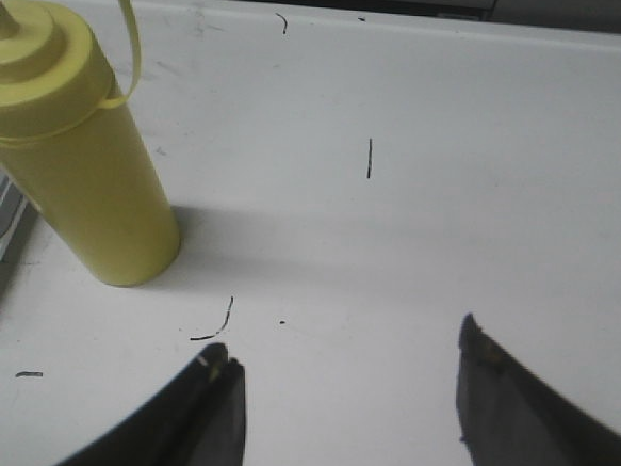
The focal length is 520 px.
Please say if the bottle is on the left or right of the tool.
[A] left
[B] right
A
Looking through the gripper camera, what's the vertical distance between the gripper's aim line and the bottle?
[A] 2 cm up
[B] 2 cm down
A
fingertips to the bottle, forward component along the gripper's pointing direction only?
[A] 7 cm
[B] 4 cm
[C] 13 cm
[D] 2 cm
C
